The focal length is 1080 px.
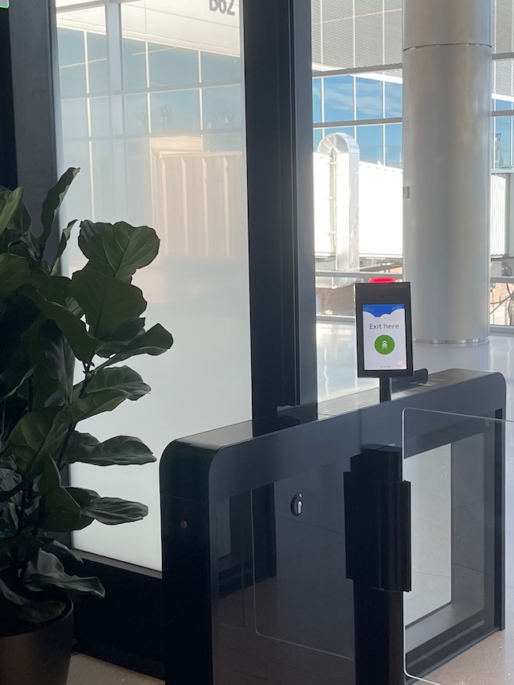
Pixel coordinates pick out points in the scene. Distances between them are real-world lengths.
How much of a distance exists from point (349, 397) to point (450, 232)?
5086 mm

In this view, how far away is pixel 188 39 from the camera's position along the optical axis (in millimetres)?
2956

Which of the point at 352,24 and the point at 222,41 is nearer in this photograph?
the point at 222,41

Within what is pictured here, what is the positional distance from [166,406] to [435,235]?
16.0 ft

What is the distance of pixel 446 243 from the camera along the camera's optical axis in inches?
301

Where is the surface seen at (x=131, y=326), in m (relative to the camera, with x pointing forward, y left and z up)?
(2.49, 0.29, 0.04)

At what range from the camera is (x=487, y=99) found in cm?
766

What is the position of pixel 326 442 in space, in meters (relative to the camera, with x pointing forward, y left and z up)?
(2.48, -0.16, -0.23)

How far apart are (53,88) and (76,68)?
0.10 meters

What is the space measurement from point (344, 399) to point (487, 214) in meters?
5.28

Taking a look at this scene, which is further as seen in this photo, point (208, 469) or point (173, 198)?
point (173, 198)

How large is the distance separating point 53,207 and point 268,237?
0.54 metres

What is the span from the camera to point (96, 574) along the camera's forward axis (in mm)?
3046

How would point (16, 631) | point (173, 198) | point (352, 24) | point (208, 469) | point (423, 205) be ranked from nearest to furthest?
1. point (208, 469)
2. point (16, 631)
3. point (173, 198)
4. point (423, 205)
5. point (352, 24)

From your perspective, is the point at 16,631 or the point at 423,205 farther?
the point at 423,205

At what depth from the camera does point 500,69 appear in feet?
29.7

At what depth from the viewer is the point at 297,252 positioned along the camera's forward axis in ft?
8.87

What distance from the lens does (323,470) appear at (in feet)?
8.26

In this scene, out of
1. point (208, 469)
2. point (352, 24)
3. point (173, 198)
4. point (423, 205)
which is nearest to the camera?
point (208, 469)

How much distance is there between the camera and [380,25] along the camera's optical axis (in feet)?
32.3

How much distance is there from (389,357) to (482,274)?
5.36 metres

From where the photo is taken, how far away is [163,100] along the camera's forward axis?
303cm

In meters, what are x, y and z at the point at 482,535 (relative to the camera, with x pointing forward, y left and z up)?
(2.98, -0.62, -0.53)
